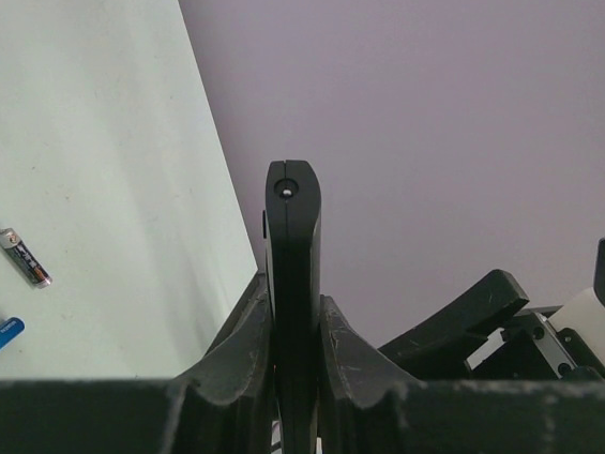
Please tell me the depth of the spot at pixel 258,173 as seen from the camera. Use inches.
Depth: 29.4 in.
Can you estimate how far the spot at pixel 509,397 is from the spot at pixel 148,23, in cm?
58.0 cm or so.
